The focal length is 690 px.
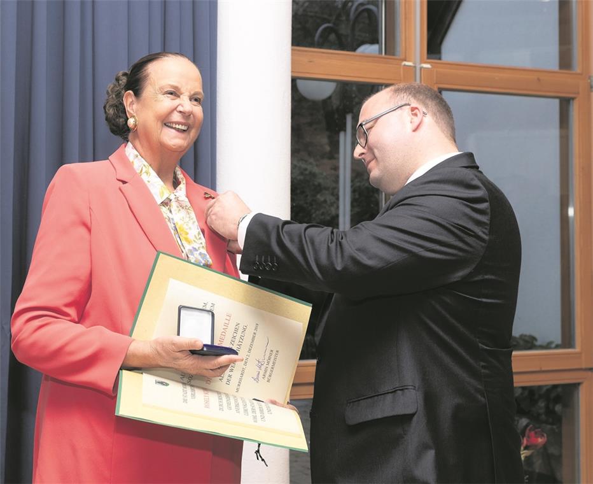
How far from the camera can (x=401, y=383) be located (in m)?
1.69

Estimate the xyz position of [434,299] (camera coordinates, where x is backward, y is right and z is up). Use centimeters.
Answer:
(-173, 35, -15)

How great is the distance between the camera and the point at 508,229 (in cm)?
181

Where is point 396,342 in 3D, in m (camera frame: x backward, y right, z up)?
(-1.72, 0.25, -0.25)

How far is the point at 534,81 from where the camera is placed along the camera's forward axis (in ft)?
12.2

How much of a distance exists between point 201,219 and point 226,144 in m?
1.02

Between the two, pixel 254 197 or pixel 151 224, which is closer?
pixel 151 224

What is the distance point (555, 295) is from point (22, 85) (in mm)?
2928

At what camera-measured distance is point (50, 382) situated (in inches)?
66.7

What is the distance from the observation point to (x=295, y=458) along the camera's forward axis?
344 cm

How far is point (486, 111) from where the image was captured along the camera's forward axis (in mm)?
3725

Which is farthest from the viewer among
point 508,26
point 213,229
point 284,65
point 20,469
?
point 508,26

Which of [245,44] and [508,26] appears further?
[508,26]

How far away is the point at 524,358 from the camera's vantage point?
3.66 meters

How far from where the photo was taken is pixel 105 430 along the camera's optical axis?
64.3 inches

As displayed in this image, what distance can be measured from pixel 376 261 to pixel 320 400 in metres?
0.46

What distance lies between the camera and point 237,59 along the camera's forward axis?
2.89 meters

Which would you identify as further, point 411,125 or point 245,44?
point 245,44

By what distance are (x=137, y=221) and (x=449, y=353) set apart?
85cm

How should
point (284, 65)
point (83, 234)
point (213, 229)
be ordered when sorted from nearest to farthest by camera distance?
point (83, 234)
point (213, 229)
point (284, 65)

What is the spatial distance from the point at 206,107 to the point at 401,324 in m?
1.47

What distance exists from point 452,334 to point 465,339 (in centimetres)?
4

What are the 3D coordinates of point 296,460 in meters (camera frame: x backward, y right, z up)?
(-3.44, 0.00, -1.09)
